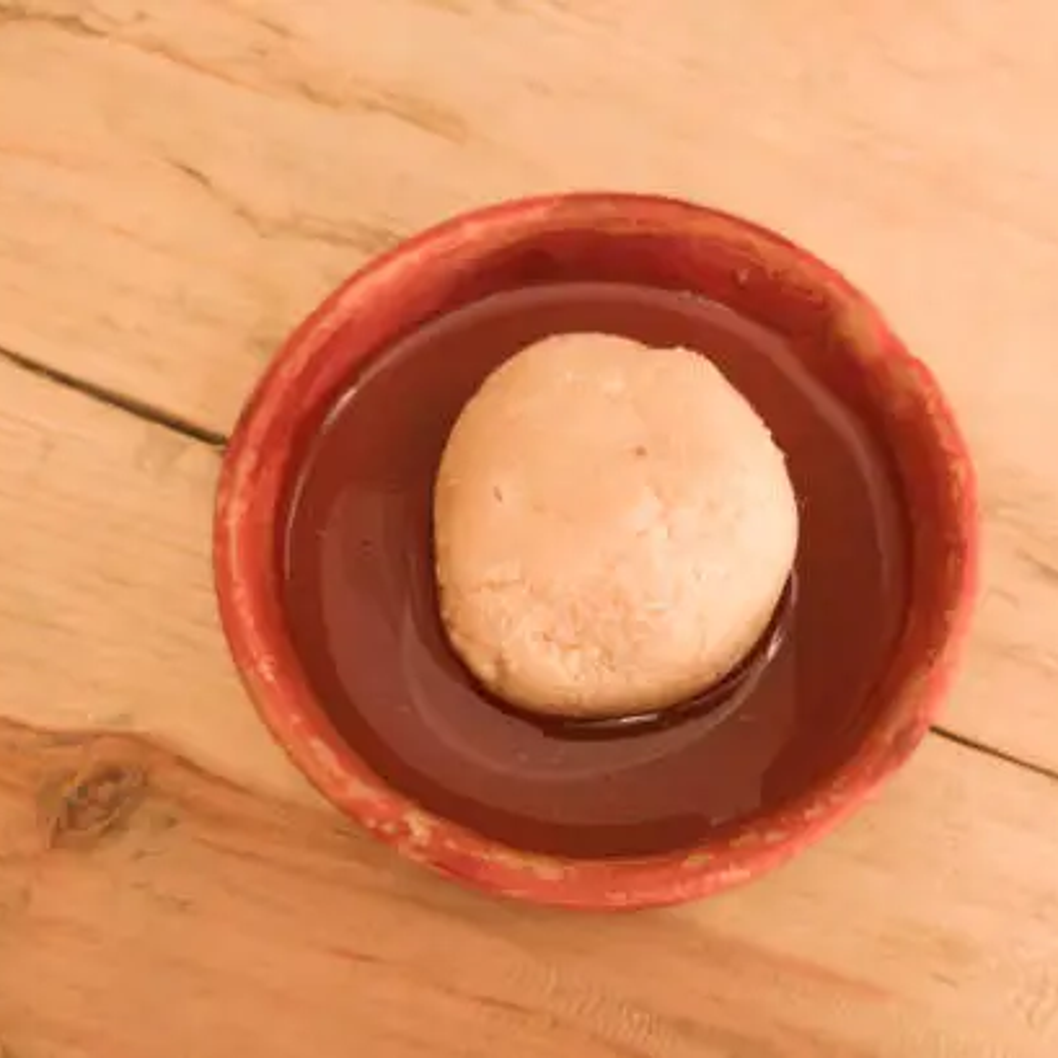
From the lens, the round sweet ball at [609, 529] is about 329 millimetres away.
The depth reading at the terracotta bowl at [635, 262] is 355 millimetres.
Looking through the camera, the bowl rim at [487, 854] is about 316 millimetres away.
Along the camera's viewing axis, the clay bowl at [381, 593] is 351 millimetres out.
